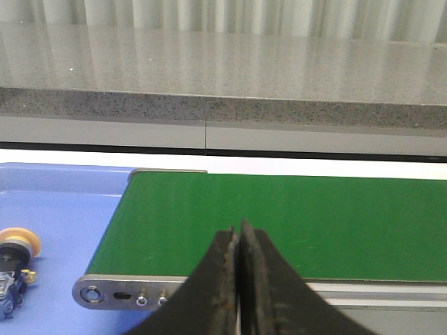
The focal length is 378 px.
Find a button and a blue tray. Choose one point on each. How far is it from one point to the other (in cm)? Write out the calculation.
Button: pixel (8, 264), depth ≈ 31.7 cm
Blue tray: pixel (59, 209), depth ≈ 44.6 cm
Gap in the image plane ≈ 3.7 cm
Depth gap = 44.6 - 31.7 = 12.9 cm
Total distance = √(gap in the image plane² + depth gap²) = √(3.7² + 12.9²) = 13.4 cm
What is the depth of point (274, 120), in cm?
57.6
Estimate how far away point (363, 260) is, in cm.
28.7
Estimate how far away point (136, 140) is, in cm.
59.6
